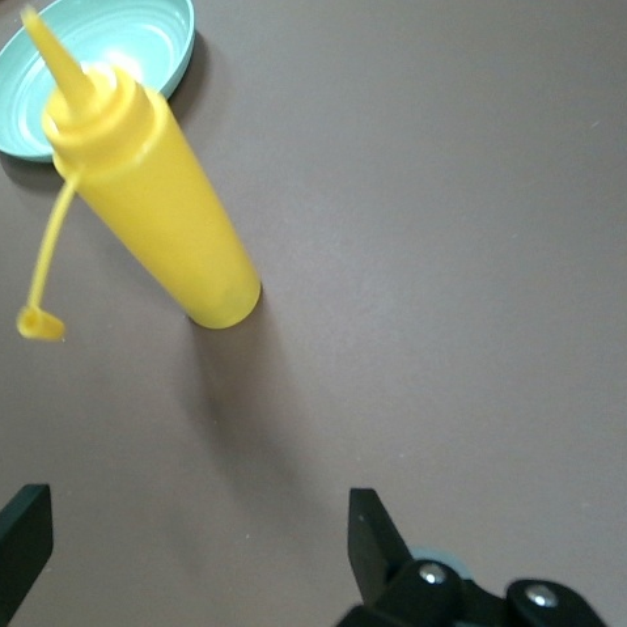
If the yellow squeeze bottle near (123, 155) is the target, which direction of camera turn would correct the aim, left or right?

left

A vertical line starts at the photo's centre and slides sideways. To reach a side edge without ever crossing the mint-green plate near (144, 37), which way should it slide, right or left?

right

Is a right pan the correct fix for the yellow squeeze bottle near (123, 155) being off-centre?

no

